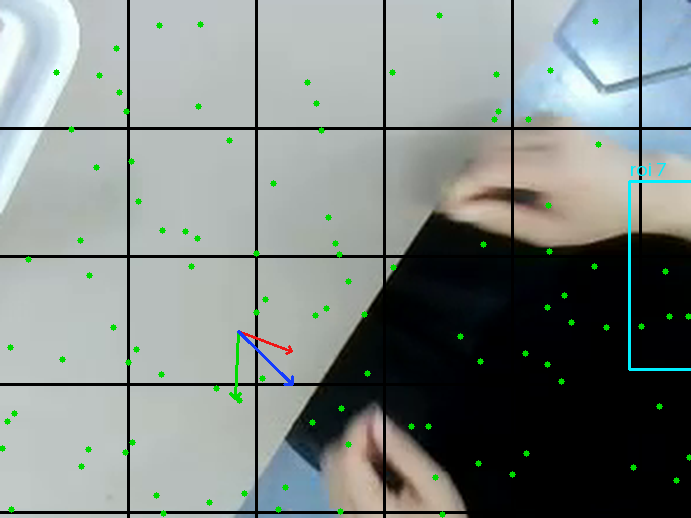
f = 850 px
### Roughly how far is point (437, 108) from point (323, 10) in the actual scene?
Roughly 113 mm

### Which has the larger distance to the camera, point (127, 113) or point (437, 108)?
Point (437, 108)

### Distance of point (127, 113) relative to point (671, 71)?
Roughly 1852 mm

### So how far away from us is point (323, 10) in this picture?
Roughly 507 mm

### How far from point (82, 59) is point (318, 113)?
Roughly 154 mm

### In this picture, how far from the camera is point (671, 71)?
Roughly 2008 mm

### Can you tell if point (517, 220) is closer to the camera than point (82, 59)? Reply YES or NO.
NO

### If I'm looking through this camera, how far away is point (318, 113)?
Roughly 527 mm

